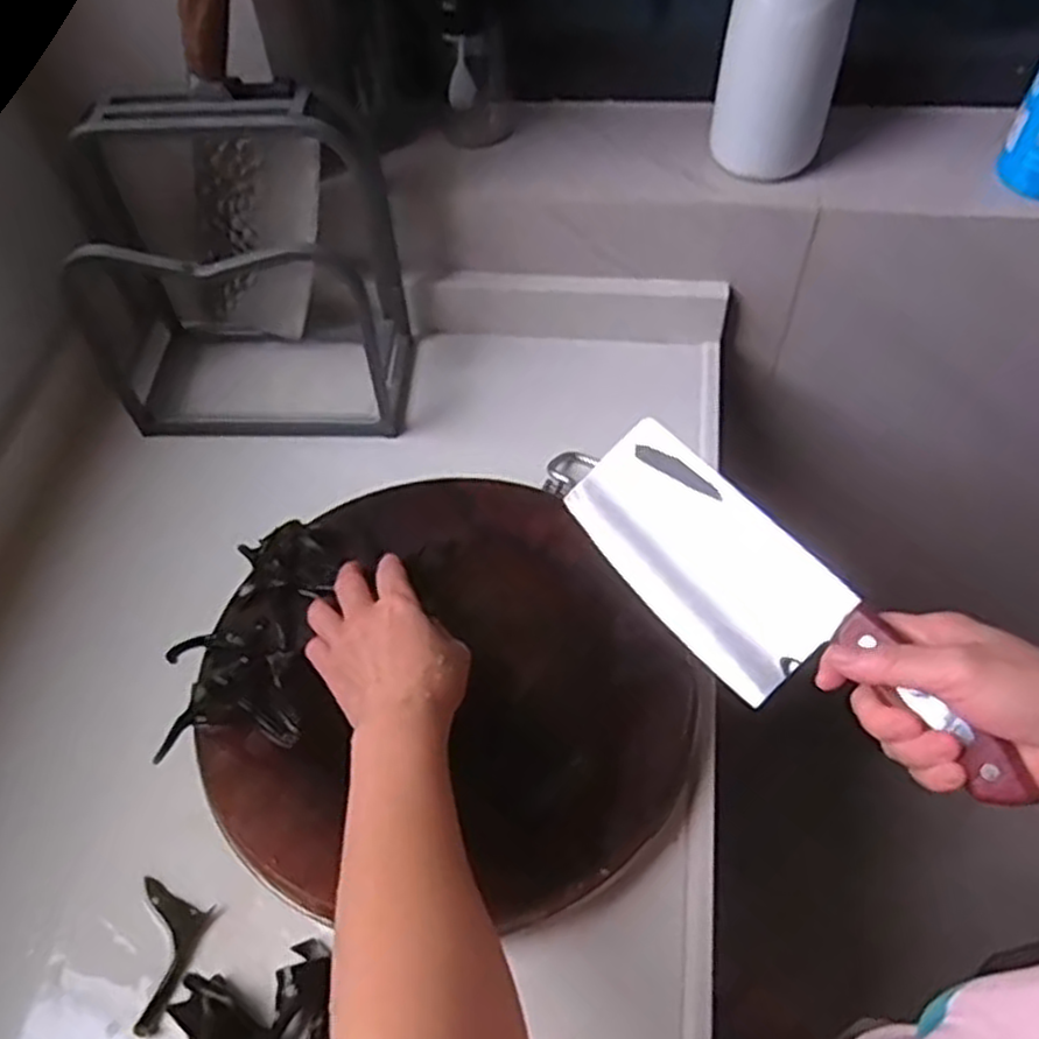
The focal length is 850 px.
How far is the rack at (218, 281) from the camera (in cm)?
64.4
